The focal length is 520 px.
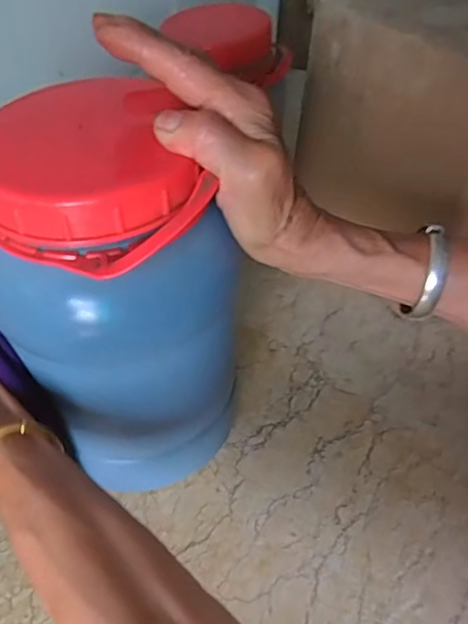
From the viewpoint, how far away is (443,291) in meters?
0.31

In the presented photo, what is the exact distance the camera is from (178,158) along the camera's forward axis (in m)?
0.27

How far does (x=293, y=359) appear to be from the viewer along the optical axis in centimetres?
53.9

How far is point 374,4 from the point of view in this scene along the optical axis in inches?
19.88

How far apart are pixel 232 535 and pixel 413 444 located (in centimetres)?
18.2

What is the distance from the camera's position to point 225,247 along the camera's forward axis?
1.034ft

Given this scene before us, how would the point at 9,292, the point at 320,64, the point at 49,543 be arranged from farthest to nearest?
the point at 320,64 → the point at 9,292 → the point at 49,543

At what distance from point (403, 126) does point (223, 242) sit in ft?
0.88

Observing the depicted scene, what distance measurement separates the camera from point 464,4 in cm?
47.8

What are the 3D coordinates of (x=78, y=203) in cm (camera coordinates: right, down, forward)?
(-7.5, -5.0, 24.8)

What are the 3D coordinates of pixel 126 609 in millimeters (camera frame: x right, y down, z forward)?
(-46, 130, 205)

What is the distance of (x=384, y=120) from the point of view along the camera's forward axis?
517 millimetres

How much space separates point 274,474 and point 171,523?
100 millimetres

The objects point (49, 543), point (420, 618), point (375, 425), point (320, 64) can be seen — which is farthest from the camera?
point (320, 64)

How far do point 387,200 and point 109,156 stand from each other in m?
0.33

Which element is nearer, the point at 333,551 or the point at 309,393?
the point at 333,551

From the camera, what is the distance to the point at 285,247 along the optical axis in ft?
0.98

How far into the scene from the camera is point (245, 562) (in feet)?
1.27

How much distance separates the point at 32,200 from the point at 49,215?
0.034 feet

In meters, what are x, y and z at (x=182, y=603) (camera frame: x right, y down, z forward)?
(-0.023, 0.133, 0.218)

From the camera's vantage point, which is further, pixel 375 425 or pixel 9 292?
pixel 375 425

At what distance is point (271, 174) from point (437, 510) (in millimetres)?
314

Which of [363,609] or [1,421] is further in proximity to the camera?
[363,609]
